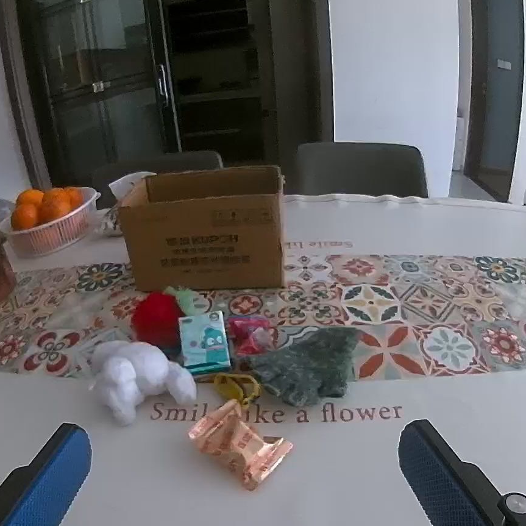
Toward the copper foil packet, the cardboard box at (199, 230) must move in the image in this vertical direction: down.
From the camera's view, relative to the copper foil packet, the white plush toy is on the left.
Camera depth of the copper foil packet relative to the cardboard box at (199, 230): closer.
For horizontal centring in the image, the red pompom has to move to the right.
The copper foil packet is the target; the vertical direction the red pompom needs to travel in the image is down.
